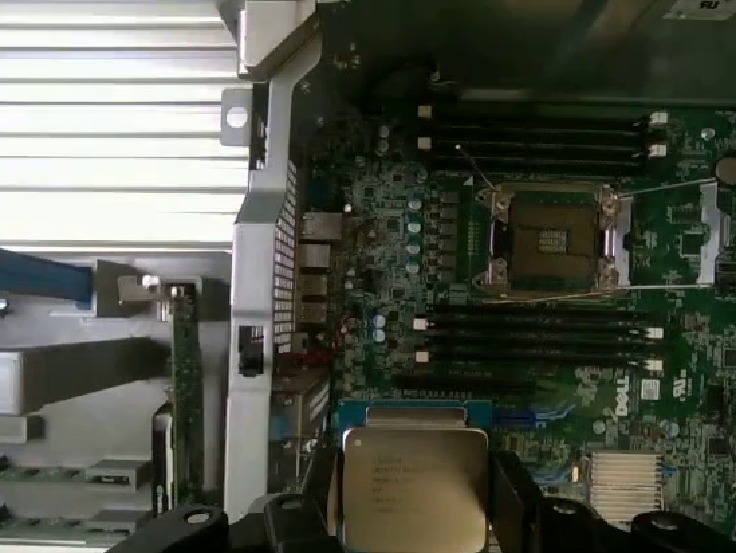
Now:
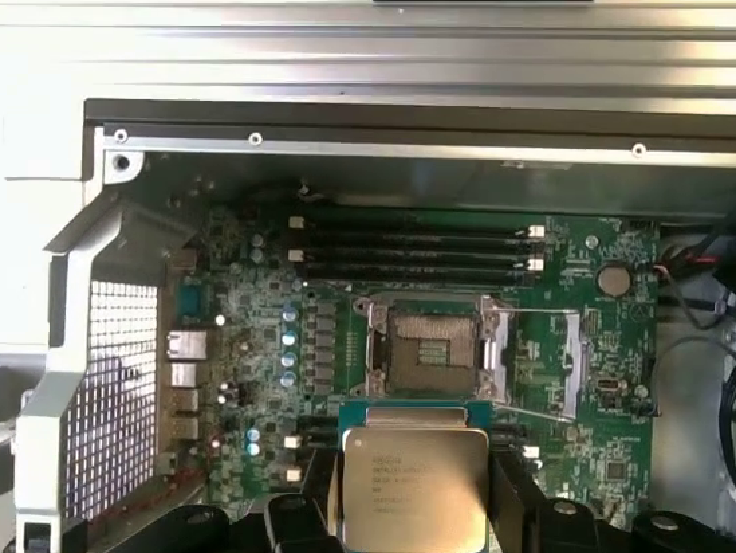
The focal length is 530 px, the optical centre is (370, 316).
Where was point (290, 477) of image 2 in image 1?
[419, 358]
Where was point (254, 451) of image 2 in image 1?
[379, 338]
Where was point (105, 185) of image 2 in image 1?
[317, 5]
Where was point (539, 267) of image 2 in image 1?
[661, 153]
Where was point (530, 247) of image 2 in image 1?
[651, 135]
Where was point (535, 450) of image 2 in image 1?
[659, 330]
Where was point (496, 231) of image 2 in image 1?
[615, 122]
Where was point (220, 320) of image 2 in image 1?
[348, 207]
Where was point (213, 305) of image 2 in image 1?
[337, 197]
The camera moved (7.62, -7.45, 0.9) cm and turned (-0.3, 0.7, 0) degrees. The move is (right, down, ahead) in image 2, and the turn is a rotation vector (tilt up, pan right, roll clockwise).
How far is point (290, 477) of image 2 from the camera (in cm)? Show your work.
Same point in image 1: (419, 358)
Lens distortion: small
With the camera's turn undone = (419, 358) rotated by (0.3, -0.7, 0) degrees = (412, 355)
Shift in x = 412 − 290 = 122 px
Pixels from centre = 412 − 370 = 42 px
Depth = (focal length × move right − pixels from centre × move ahead) ÷ shift = (530 × 7.62 − 42 × 0.9) ÷ 122 = (4038.6 − 37.8) ÷ 122 = 4000.8 ÷ 122 = 32.8 cm
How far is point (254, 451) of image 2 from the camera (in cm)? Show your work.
Same point in image 1: (379, 338)
Lens distortion: small
With the camera's turn undone = (379, 338) rotated by (0.3, -0.7, 0) degrees = (373, 335)
Shift in x = 373 − 254 = 119 px
Pixels from centre = 373 − 370 = 3 px
Depth = (focal length × move right − pixels from centre × move ahead) ÷ shift = (530 × 7.62 − 3 × 0.9) ÷ 119 = (4038.6 − 2.7) ÷ 119 = 4035.9 ÷ 119 = 33.9 cm
